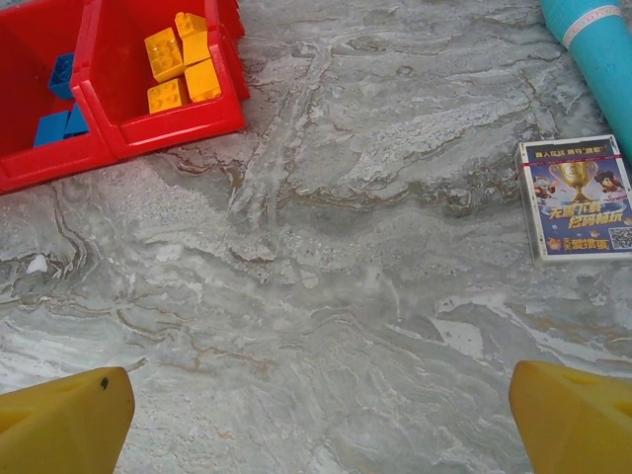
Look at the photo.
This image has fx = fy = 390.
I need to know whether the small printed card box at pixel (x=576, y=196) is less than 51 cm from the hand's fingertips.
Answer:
yes
